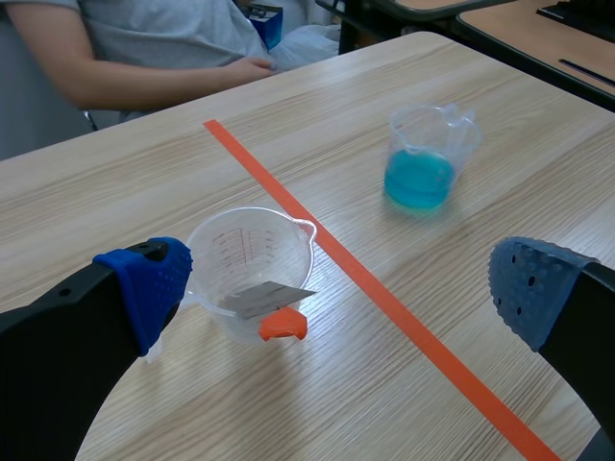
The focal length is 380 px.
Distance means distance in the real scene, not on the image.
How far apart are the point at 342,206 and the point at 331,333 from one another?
0.517ft

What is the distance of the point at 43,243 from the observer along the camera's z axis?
377 mm

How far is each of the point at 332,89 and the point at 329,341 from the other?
427 mm

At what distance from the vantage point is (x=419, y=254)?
1.277 ft

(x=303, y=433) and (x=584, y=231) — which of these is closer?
(x=303, y=433)

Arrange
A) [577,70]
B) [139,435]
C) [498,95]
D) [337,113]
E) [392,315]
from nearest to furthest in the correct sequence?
1. [139,435]
2. [392,315]
3. [337,113]
4. [498,95]
5. [577,70]

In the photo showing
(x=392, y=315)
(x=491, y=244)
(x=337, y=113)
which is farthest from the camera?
(x=337, y=113)

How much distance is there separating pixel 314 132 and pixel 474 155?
0.217 meters

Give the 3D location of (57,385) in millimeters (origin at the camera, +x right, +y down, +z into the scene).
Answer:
(-46, 27, 68)

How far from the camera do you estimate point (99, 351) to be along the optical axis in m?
0.079

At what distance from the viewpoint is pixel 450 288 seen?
0.363 m

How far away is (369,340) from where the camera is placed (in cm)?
32.4

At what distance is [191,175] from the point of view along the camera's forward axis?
45.3 cm

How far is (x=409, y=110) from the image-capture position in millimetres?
417

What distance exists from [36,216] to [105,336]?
1.335 ft

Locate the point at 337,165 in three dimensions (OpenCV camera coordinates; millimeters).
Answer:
(34, -92, 476)

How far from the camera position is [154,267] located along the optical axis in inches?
3.73

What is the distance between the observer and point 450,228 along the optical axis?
0.415 meters

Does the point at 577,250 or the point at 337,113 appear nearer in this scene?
the point at 577,250

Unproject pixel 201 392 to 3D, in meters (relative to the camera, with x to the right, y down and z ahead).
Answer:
(-0.084, 0.119, 0.290)

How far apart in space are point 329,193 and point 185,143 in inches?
8.05

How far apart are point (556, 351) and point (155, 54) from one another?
85.7 centimetres
